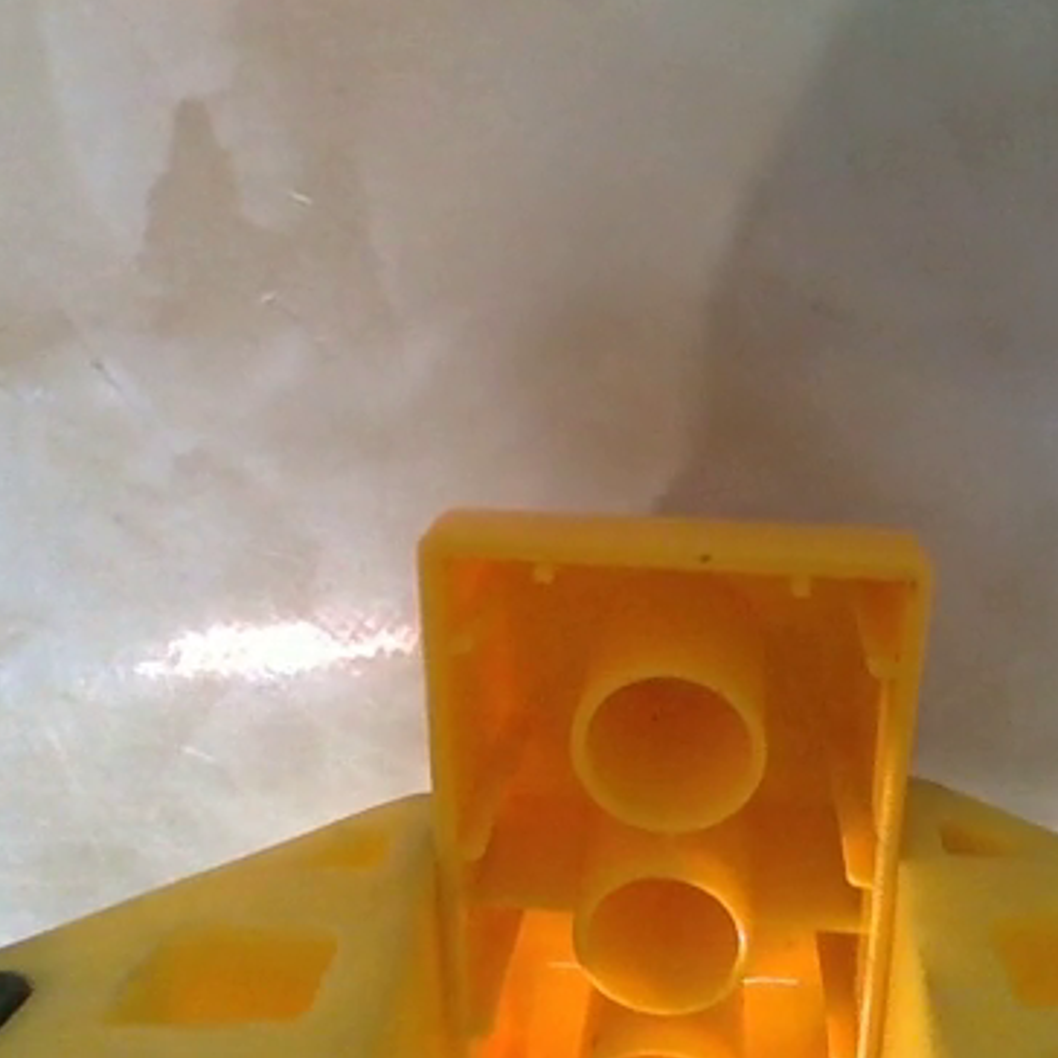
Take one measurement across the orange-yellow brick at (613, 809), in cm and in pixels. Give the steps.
True size ≈ 3.1 cm
Opposite edges: (434, 809), (902, 809)
Size in pixels = 902 − 434 = 468 px
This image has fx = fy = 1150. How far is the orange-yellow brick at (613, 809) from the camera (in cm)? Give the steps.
Depth = focal length × true size / size in pixels = 1150 × 3.1 / 468 = 7.6 cm
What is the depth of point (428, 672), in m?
0.075
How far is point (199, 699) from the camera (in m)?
0.107
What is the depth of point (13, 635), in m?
0.108
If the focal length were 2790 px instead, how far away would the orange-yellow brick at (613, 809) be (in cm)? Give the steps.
Depth = focal length × true size / size in pixels = 2790 × 3.1 / 468 = 18.5 cm
